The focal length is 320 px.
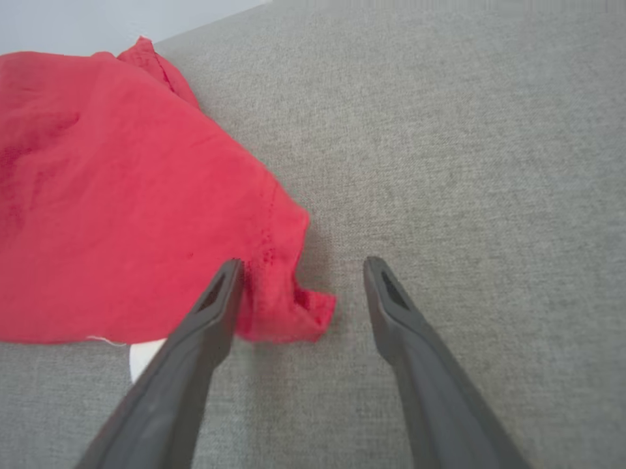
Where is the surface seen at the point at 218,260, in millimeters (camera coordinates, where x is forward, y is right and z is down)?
(132, -39, 11)

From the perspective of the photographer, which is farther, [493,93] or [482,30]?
[482,30]

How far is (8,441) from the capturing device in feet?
0.40

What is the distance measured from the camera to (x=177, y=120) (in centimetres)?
16.9

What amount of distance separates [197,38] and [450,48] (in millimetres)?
238

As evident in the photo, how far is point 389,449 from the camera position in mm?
85

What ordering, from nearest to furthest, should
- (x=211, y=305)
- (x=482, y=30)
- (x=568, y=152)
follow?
(x=211, y=305), (x=568, y=152), (x=482, y=30)

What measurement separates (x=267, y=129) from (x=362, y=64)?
0.07 meters

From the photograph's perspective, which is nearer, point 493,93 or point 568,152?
point 568,152

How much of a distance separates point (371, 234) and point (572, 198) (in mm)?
67

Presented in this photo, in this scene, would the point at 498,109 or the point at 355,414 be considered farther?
the point at 498,109

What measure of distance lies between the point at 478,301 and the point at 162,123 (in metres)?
0.17

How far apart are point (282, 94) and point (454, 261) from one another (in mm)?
135

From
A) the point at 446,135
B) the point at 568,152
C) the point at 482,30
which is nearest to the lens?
the point at 568,152

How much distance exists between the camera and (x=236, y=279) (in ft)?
0.33

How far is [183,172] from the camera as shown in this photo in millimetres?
155

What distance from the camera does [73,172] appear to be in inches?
6.83

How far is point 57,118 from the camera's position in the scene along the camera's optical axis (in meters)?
0.19

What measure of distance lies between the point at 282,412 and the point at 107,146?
16.4 cm

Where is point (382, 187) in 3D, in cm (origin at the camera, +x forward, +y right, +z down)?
(12.9, 2.8, -1.9)

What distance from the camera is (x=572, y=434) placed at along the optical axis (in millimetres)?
75

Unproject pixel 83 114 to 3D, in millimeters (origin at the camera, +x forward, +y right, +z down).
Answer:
(191, -136, -71)

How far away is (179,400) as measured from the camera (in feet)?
0.21
